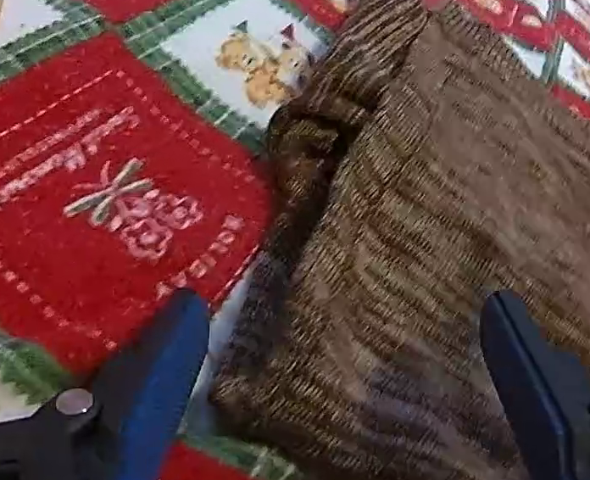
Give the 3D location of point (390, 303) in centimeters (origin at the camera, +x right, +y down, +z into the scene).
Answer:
(2.6, 1.8, 14.4)

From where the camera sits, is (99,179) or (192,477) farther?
(99,179)

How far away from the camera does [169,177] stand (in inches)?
5.79

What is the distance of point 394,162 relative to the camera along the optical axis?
15.9cm

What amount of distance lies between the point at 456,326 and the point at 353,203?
4.9 centimetres

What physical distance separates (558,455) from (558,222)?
0.543 ft

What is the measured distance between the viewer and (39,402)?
3.82 inches

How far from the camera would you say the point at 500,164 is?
0.204m

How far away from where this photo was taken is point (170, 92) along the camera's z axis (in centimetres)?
16.3

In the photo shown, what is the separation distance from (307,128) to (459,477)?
11.2 cm

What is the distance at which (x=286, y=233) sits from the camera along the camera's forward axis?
15.1 centimetres

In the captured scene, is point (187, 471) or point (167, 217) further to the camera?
point (167, 217)

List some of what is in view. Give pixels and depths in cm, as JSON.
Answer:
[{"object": "brown striped knit garment", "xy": [470, 240], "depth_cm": 16.4}]

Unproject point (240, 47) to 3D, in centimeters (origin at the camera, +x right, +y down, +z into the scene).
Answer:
(-2.2, -7.4, 19.3)

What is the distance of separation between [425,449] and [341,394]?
1.08 inches

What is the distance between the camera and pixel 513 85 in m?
0.254

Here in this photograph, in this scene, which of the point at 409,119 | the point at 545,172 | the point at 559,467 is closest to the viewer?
the point at 559,467

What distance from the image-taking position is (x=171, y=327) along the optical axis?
9.9 cm
